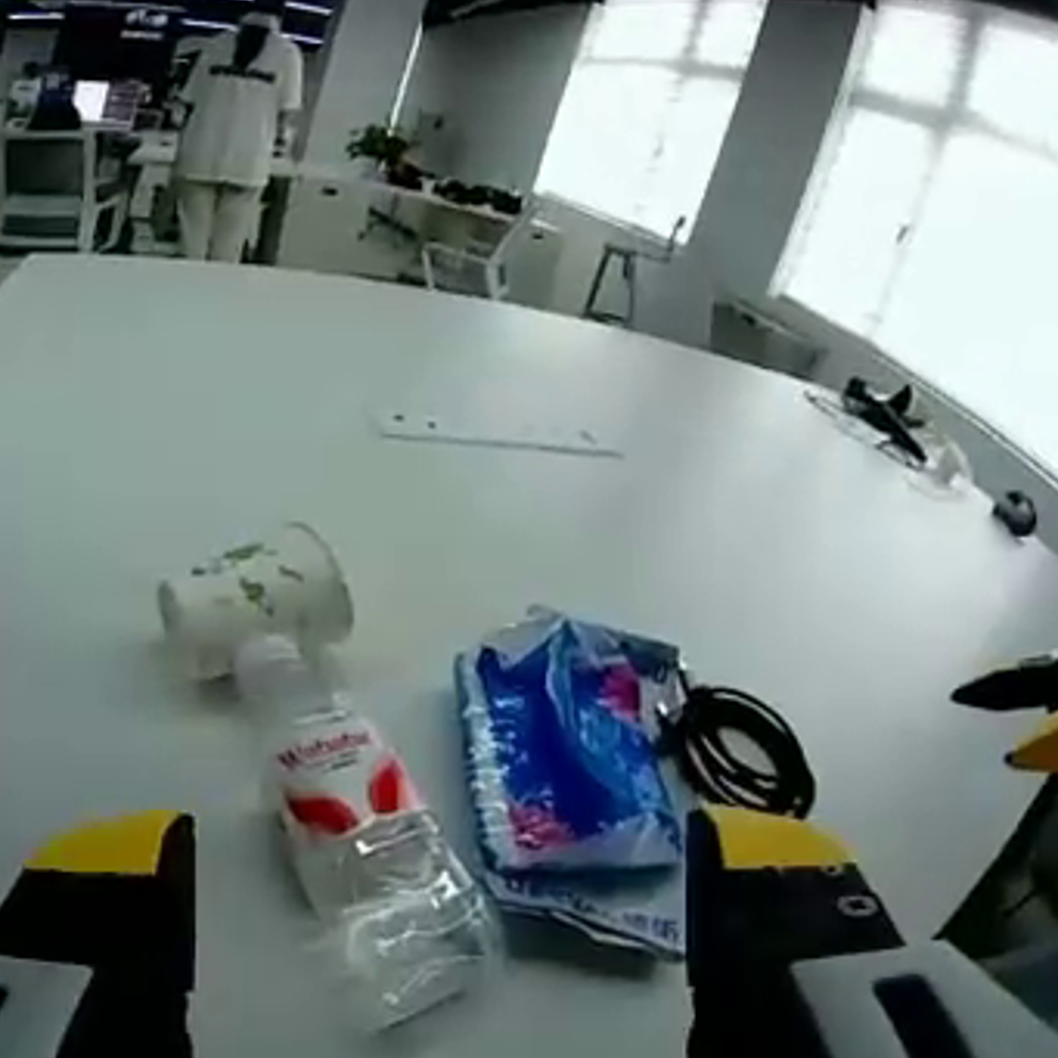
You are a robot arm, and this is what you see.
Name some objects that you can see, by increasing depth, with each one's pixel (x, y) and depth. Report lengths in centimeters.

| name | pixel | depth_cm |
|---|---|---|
| clear plastic bottle | [411, 929] | 21.5 |
| blue plastic snack bag | [560, 752] | 29.5 |
| white paper cup | [283, 581] | 30.4 |
| coiled black cable | [696, 736] | 33.9 |
| white ruler | [432, 426] | 64.1 |
| computer monitor | [122, 107] | 247.0 |
| office chair | [479, 268] | 308.3 |
| green potted plant | [383, 147] | 337.5 |

